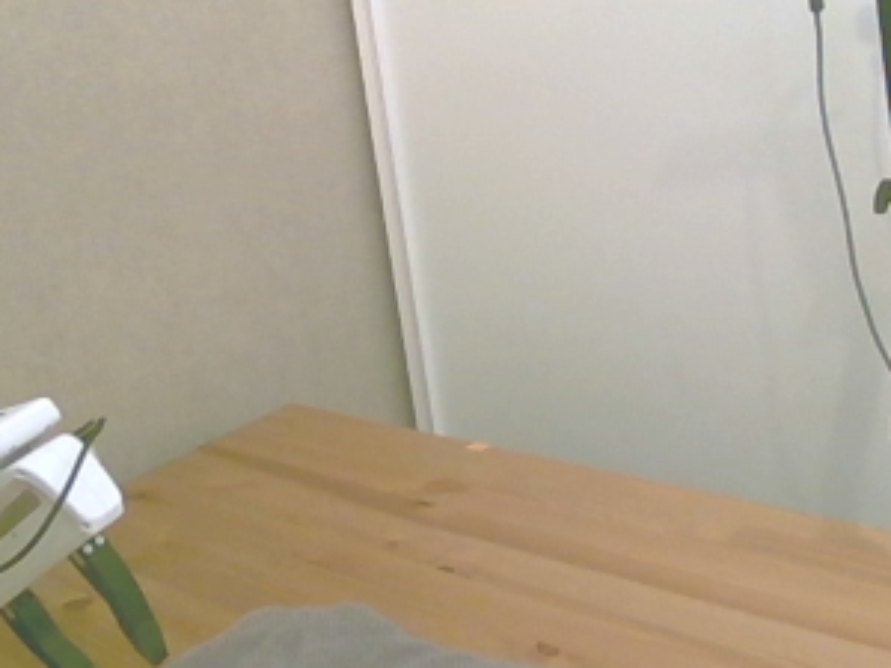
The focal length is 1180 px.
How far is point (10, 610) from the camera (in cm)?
88.3
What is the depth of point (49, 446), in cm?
81.2
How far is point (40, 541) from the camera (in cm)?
82.6
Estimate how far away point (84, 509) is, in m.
0.796
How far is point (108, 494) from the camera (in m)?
0.815
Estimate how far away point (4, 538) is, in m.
0.844
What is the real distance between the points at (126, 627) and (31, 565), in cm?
8.3
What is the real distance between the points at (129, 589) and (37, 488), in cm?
10.0
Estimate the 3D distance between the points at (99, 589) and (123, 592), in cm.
1.7
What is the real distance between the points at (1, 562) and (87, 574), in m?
0.077
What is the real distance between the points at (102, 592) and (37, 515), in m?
0.071
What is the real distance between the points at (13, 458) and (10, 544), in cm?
8.4
